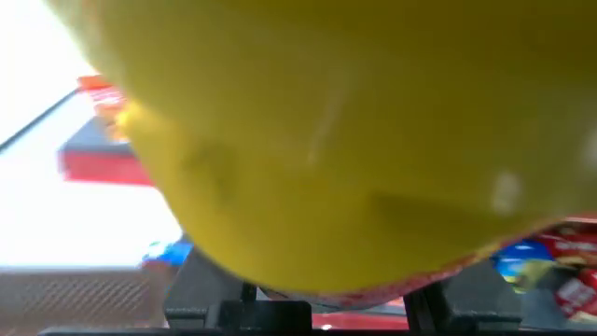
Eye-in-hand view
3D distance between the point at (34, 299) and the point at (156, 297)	4 inches.
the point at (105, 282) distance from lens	12 inches.
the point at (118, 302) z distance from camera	11 inches.
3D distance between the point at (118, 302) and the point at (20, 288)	4 inches.
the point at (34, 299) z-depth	11 inches.
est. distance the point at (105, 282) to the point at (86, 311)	1 inch.
